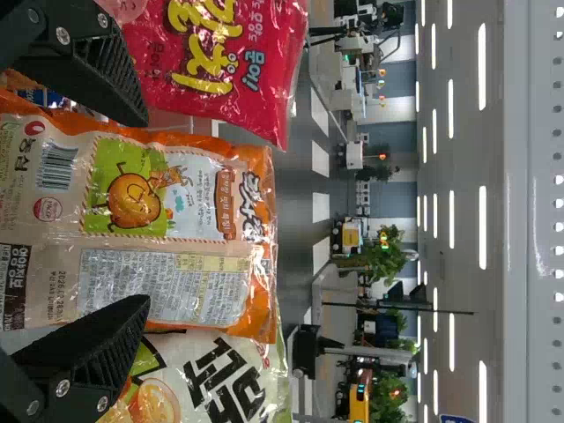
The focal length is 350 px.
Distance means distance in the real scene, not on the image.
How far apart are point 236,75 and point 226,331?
0.654 feet

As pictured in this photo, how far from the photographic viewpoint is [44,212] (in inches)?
7.82

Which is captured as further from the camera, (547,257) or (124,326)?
(547,257)

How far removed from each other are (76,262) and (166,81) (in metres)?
0.135

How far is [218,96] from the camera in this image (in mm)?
256

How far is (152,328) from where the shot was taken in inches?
10.70

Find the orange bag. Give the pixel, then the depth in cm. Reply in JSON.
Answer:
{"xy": [132, 185], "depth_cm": 22.3}

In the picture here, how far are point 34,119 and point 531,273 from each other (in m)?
0.337

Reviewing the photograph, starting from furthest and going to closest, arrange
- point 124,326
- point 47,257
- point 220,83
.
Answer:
point 220,83 > point 47,257 > point 124,326

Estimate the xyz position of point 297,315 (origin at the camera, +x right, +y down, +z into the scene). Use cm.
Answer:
(15.8, 145.5, 477.1)

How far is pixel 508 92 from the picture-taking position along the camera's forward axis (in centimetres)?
23.4

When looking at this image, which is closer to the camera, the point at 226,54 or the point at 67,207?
the point at 67,207

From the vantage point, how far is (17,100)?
0.706 feet

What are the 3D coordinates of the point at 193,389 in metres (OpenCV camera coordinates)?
(-0.070, 0.137, 0.261)

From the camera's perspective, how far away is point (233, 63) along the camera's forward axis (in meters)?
0.258

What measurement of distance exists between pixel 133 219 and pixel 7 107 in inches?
3.99

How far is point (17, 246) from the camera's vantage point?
19.5 cm

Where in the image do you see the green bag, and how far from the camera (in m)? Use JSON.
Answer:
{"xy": [212, 380], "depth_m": 0.271}

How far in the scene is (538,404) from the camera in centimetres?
23.7
